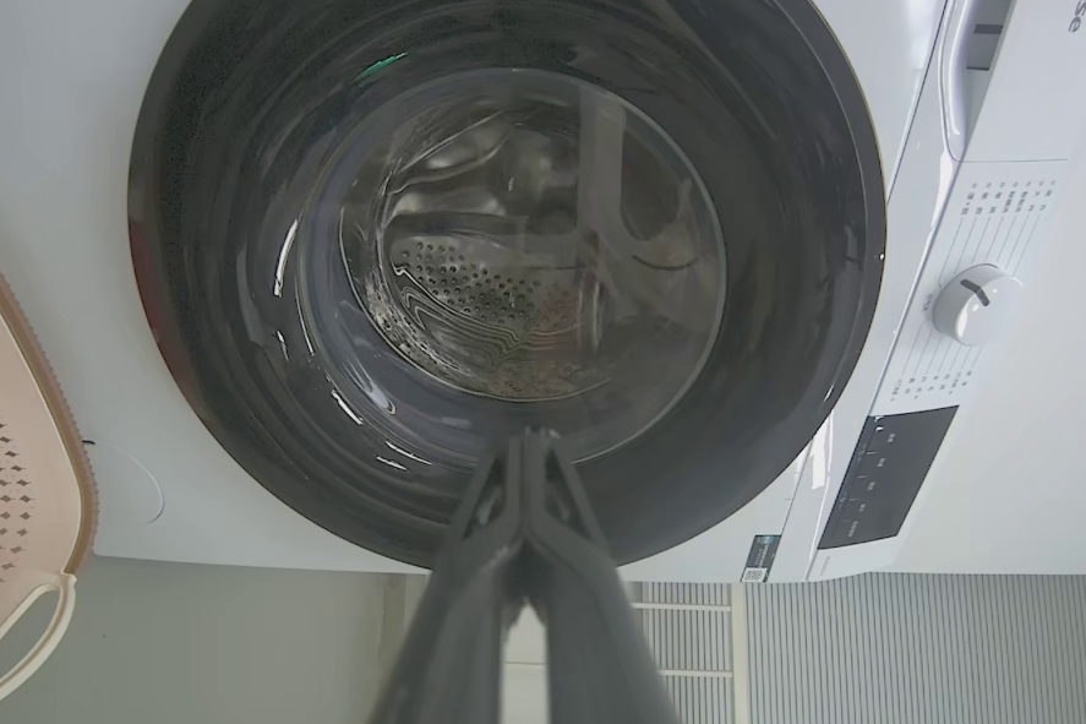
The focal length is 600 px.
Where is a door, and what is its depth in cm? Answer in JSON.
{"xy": [220, 354], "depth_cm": 43.4}
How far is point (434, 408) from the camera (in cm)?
54.4
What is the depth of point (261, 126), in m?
0.359
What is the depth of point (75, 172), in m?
0.406
